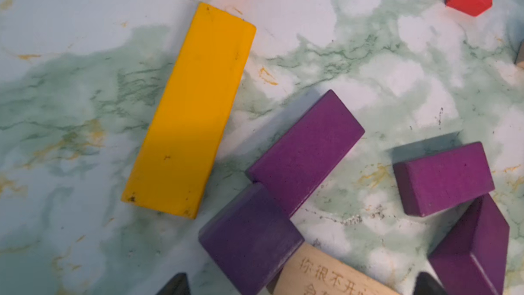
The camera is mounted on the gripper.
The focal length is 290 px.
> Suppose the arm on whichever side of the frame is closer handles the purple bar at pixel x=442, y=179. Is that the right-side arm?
Yes
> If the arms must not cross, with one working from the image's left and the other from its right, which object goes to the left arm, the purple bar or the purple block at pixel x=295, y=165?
The purple block
